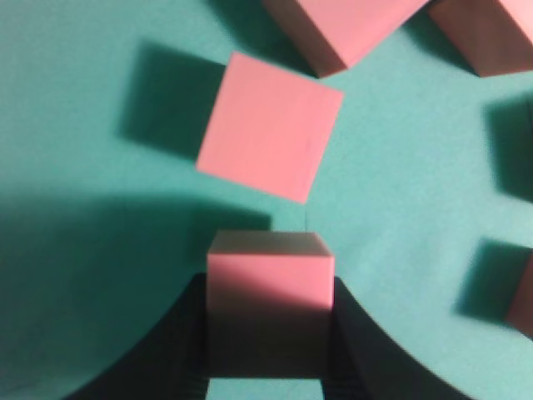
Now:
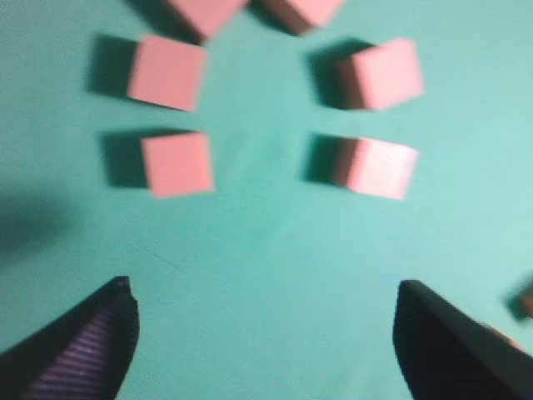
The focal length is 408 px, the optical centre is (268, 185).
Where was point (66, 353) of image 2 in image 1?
on the gripper
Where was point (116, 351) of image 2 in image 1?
on the gripper
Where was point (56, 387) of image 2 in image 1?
on the gripper
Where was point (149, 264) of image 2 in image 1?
out of view
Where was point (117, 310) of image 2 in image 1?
on the gripper
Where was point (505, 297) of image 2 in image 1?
out of view
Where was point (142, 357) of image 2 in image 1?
out of view
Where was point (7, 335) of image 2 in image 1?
out of view
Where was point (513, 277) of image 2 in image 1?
out of view
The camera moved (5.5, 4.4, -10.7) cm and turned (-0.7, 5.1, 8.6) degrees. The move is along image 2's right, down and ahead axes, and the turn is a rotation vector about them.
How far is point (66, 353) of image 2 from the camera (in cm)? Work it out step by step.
Same point in image 1: it moves with the camera, so can't triangulate
Depth by eye ≈ 7.9 cm
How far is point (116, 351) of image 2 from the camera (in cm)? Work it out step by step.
Same point in image 1: it moves with the camera, so can't triangulate
Depth by eye ≈ 10.2 cm
